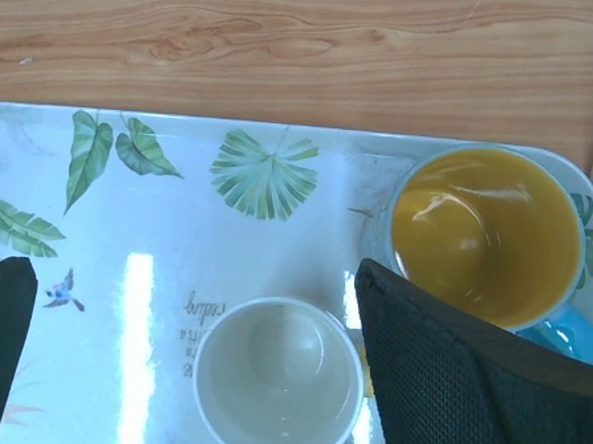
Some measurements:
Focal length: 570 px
Q1. depth check: point <406, 163> vs point <528, 174>, which is farther
A1. point <406, 163>

Q2. How far is point <128, 90> to point <374, 98> (inches)?
A2. ~6.9 in

Q3. Check whether the distance from the camera to point <461, 58> is below 20 in.
A3. yes

Q4. What distance separates point <16, 443> from the camera (inches)?
A4. ~14.9 in

Q5. Estimate the camera's range to point <55, 325>. Give it in inches.
A5. ~15.1 in

